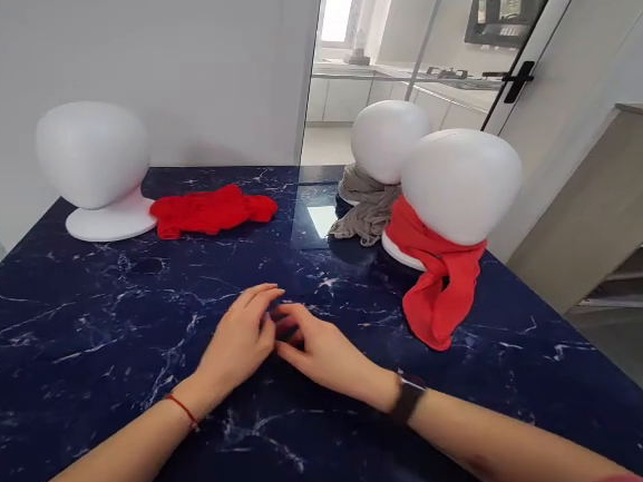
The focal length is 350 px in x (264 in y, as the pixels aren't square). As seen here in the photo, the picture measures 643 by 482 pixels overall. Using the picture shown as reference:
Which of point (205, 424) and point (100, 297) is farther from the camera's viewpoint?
point (100, 297)

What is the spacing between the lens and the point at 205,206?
0.638 m

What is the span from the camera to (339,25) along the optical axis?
2.718 m

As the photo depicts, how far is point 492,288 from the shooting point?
0.600 metres

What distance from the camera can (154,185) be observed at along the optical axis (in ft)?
2.469

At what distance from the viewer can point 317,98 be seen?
9.477 ft

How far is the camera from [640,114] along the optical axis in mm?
949

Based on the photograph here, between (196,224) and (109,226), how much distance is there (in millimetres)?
149

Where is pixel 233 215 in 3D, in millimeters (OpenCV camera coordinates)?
(-166, -64, 641)

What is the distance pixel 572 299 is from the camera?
1.500 meters

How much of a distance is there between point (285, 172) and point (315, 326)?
565 millimetres

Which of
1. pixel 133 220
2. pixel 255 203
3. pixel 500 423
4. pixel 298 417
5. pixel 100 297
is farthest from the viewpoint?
pixel 255 203

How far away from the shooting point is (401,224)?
0.580 metres

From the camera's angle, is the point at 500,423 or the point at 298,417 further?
the point at 298,417

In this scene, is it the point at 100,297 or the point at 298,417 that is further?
the point at 100,297

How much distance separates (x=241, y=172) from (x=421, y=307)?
567 mm

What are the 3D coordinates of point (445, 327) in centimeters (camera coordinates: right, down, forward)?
(16.0, 14.3, 51.6)

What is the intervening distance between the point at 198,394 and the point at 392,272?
1.154ft

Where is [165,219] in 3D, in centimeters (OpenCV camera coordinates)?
(-28.3, -5.2, 61.1)

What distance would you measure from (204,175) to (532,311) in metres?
0.712

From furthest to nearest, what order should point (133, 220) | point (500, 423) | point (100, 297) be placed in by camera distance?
point (133, 220) > point (100, 297) > point (500, 423)

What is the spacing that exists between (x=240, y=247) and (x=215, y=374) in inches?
11.19

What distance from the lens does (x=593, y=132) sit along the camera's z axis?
107.1cm
